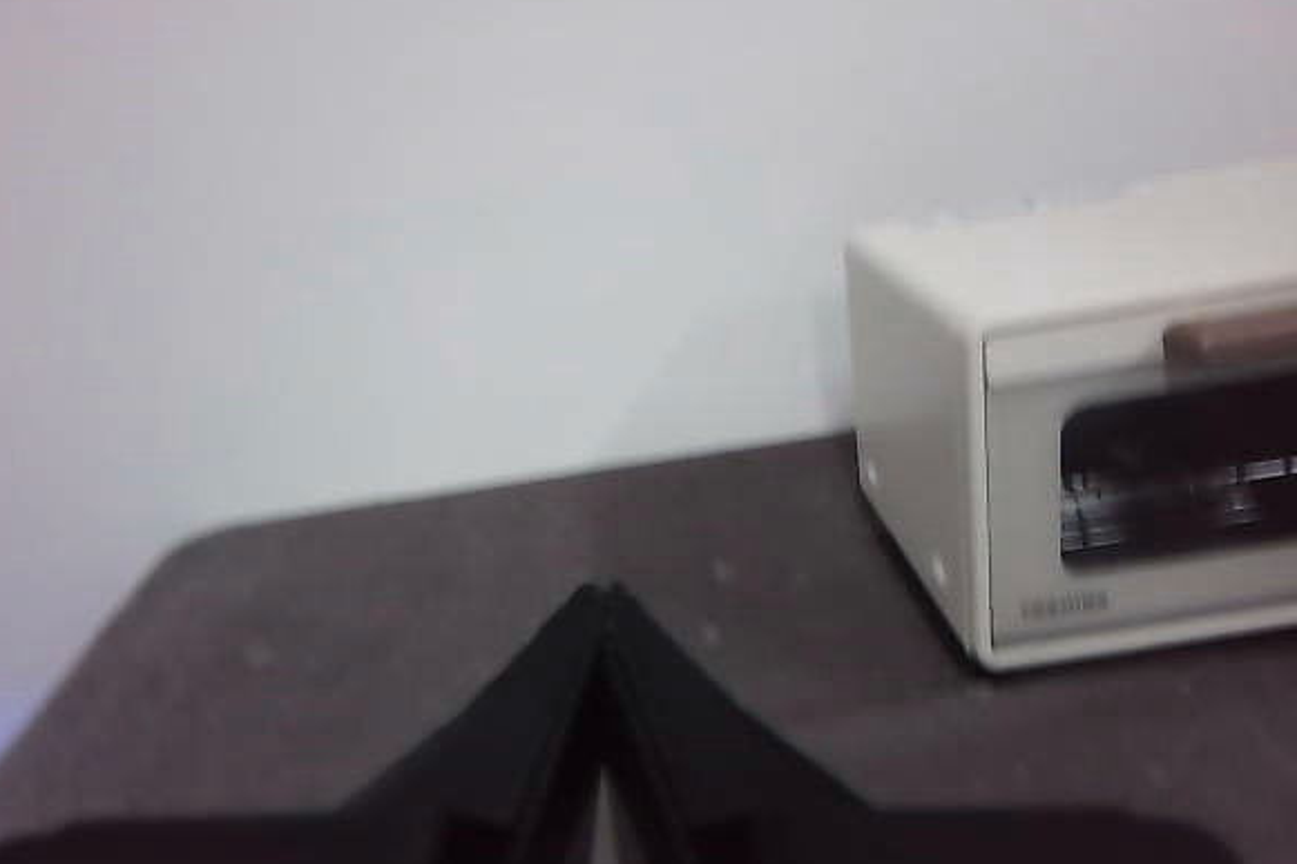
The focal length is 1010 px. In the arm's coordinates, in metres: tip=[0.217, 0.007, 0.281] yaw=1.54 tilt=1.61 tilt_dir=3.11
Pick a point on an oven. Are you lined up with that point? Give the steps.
Oven: pixel (1086, 425)
Where the gripper would land if it went straight down: below the picture
Offset right in the picture ≈ 0.198 m
Offset up in the picture ≈ 0.317 m
Picture right, in the arm's axes = (cos(yaw), sin(yaw)) = (cos(1.54), sin(1.54)) = (0.031, 1.000)
Picture up, in the arm's axes = (-sin(yaw), cos(yaw)) = (-1.000, 0.031)
Move = offset right * picture right + offset up * picture up = 0.198 * (0.031, 1.000) + 0.317 * (-1.000, 0.031) = (-0.311, 0.208) m
New position = tip + move = (0.217, 0.007) + (-0.311, 0.208) = (-0.094, 0.215) m
Distance to move = sqrt((-0.311)^2 + 0.208^2) = 0.374 m
Lined up (within 0.02 m)? 0.374 >= 0.02, so no
